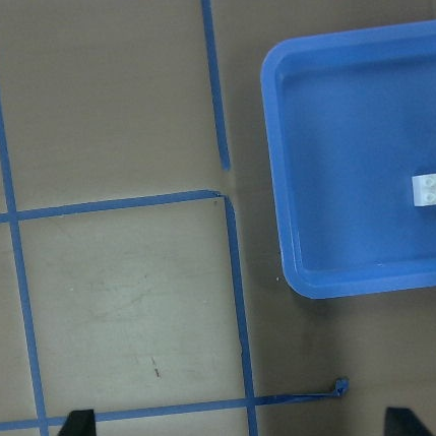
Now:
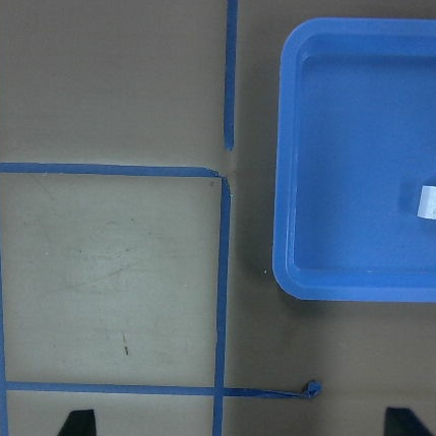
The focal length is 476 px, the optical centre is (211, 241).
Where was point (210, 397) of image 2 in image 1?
[244, 409]
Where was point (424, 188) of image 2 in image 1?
[413, 178]
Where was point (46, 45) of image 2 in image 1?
[49, 101]
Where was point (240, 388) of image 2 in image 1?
[270, 396]
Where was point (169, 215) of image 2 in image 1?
[180, 238]
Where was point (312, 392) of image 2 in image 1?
[340, 390]
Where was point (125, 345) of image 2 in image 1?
[155, 367]
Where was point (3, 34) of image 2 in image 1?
[11, 96]
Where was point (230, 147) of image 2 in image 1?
[227, 168]
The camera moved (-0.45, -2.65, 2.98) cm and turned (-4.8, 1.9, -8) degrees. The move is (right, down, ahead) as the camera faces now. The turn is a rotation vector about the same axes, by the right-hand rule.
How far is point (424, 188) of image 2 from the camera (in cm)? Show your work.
In image 1: (413, 178)
Lens distortion: small
Without the rotation = (413, 178) rotated by (4.8, -1.9, 8) degrees = (407, 166)
Disparity in y = 166 - 188 = -22 px
Pixels from centre = 166 - 241 = -75 px
Depth = (focal length · move down - pixels from centre · move ahead) / disparity = (476 · (-2.65) - (-75) · 2.98) / (-22) = (-1261.4 - (-223.5)) / (-22) = -1037.9 / (-22) = 47.2 cm
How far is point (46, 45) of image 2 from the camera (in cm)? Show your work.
In image 1: (49, 101)
Lens distortion: small
Without the rotation = (49, 101) rotated by (4.8, -1.9, 8) degrees = (51, 31)
Disparity in y = 31 - 45 = -14 px
Pixels from centre = 31 - 241 = -210 px
Depth = (focal length · move down - pixels from centre · move ahead) / disparity = (476 · (-2.65) - (-210) · 2.98) / (-14) = (-1261.4 - (-625.8)) / (-14) = -635.6 / (-14) = 45.4 cm
